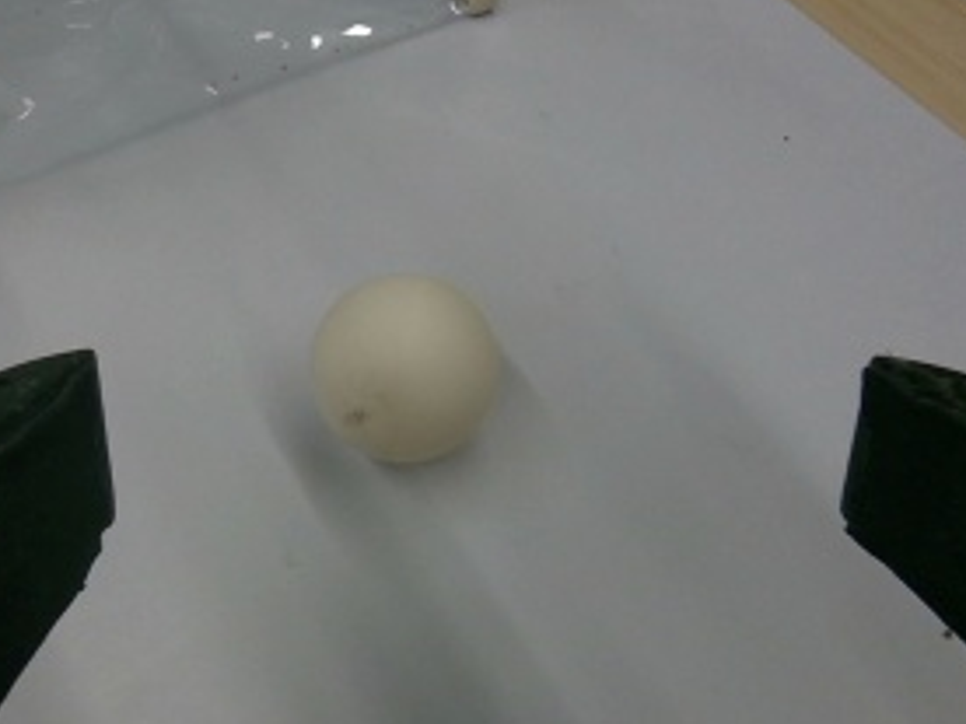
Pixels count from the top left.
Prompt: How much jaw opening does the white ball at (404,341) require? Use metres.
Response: To fit around the white ball at (404,341), the fingers should spread 0.04 m.

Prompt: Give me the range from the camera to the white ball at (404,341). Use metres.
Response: The range from the camera to the white ball at (404,341) is 0.14 m.

